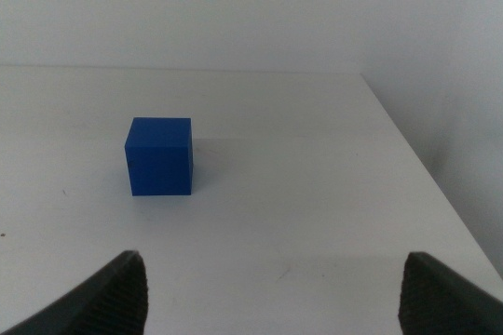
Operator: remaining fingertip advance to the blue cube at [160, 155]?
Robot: 23.7 centimetres.
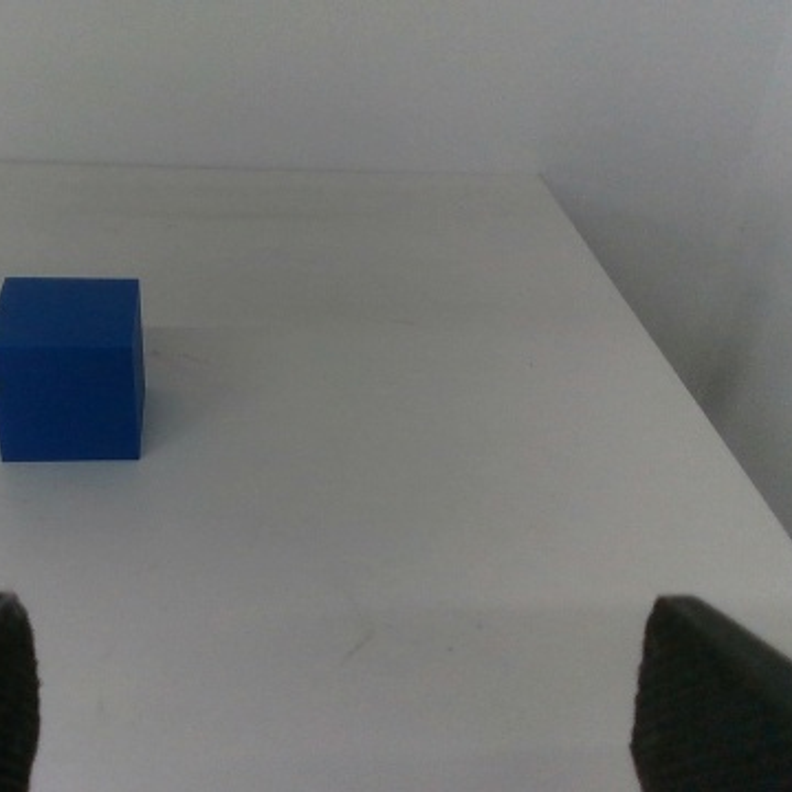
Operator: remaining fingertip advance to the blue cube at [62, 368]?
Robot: 23.8 centimetres.
